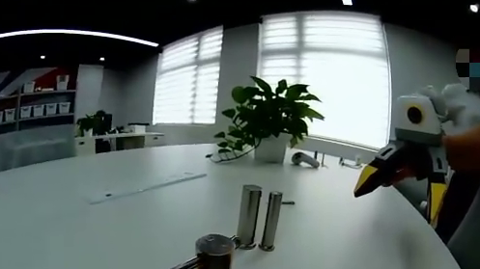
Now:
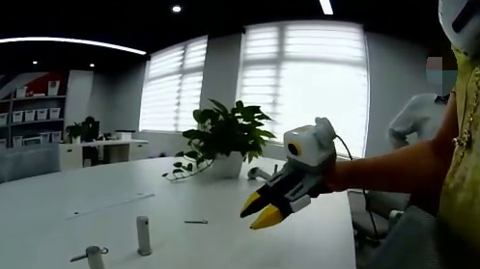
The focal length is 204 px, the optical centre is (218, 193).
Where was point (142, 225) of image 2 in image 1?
[248, 202]
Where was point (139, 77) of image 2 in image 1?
[152, 70]
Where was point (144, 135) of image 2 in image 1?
[158, 128]
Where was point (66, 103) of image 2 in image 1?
[76, 97]
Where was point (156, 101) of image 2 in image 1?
[171, 93]
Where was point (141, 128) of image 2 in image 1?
[155, 121]
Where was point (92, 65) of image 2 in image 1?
[102, 58]
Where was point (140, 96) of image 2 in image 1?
[153, 89]
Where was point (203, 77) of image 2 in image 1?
[220, 68]
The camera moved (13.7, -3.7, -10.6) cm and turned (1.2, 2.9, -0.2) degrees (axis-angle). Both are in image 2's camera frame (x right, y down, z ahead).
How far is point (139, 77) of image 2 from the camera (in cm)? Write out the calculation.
In image 1: (152, 70)
Lens distortion: too large to triangulate
Depth ≈ 376.3 cm
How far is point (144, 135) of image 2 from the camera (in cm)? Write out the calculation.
In image 1: (158, 128)
Lens distortion: too large to triangulate
Depth ≈ 385.8 cm
